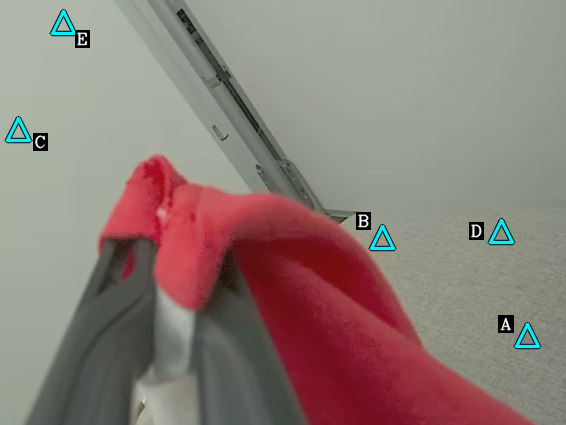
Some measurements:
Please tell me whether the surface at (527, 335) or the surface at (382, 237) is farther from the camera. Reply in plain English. In this photo, of the surface at (527, 335) and the surface at (382, 237), the more distant one is the surface at (382, 237).
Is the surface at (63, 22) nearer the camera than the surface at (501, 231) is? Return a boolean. False
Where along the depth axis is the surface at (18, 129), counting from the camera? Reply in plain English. The surface at (18, 129) is at a depth of 679 mm.
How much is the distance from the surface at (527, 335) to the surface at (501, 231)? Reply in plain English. The distance separating the surface at (527, 335) and the surface at (501, 231) is roughly 132 mm.
